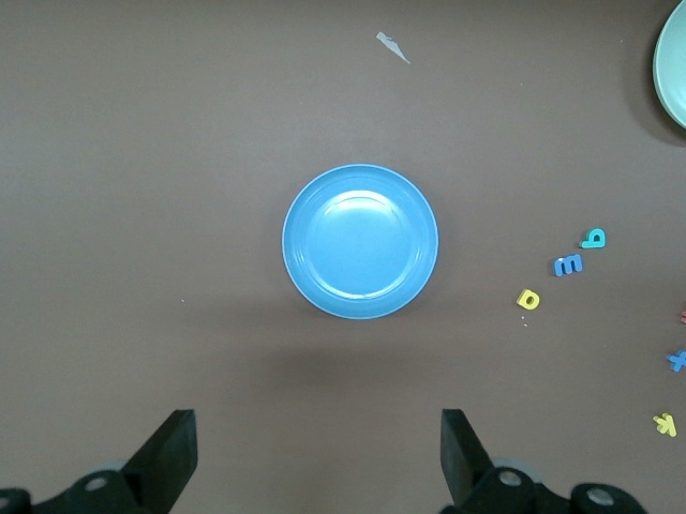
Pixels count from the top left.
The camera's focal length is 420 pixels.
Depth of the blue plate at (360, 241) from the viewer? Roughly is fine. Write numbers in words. fifty-four centimetres
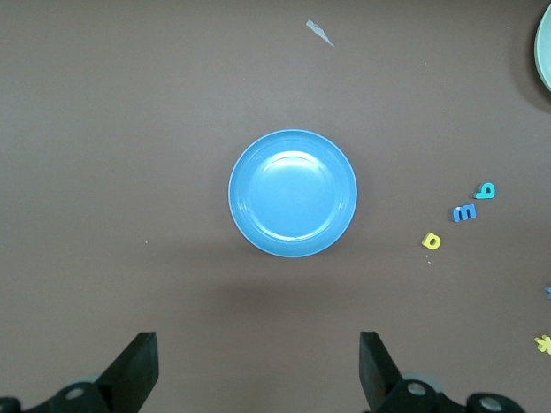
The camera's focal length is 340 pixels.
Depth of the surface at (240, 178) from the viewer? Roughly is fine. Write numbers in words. fifty-three centimetres
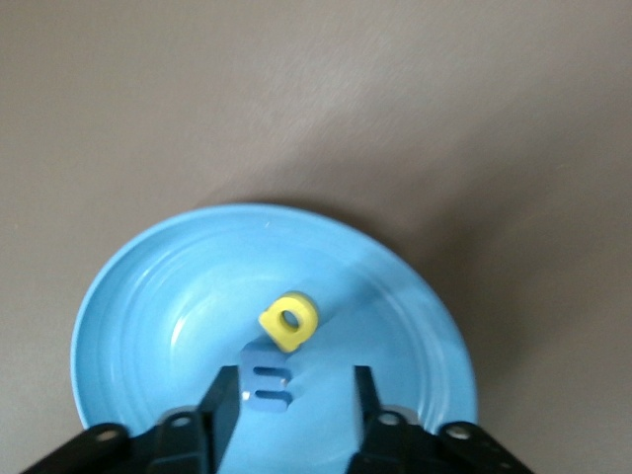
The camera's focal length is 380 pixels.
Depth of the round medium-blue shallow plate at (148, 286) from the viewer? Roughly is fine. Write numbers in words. nineteen centimetres
